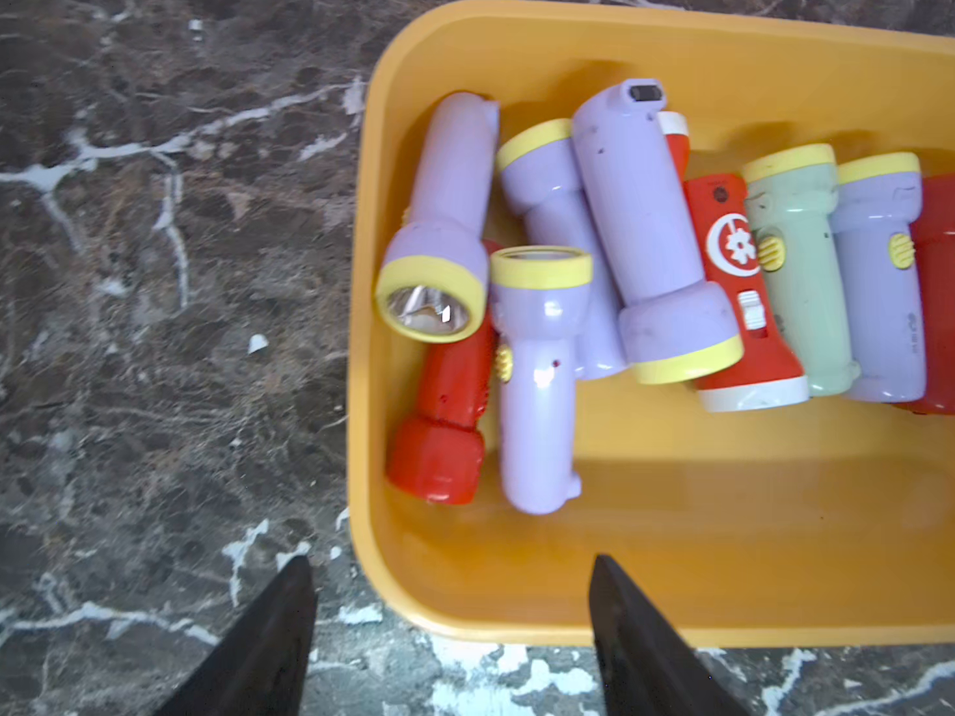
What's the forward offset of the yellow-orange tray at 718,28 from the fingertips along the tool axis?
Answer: 16.3 centimeters
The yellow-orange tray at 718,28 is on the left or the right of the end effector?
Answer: right
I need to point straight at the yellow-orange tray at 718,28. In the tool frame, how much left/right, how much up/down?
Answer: right 11.6 centimeters, up 11.1 centimeters
